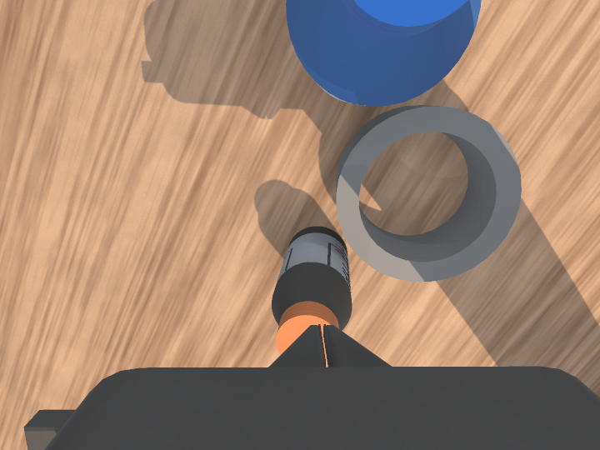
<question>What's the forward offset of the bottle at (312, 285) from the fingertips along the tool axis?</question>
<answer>7.2 centimetres</answer>
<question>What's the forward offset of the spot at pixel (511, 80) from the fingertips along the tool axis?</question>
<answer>13.6 centimetres</answer>
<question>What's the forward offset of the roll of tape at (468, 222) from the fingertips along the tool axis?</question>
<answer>11.9 centimetres</answer>
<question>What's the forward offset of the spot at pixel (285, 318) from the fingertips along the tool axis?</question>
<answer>5.3 centimetres</answer>
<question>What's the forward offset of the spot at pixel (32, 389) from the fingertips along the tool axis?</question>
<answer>19.7 centimetres</answer>
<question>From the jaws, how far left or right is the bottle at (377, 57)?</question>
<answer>1.3 centimetres to the right</answer>
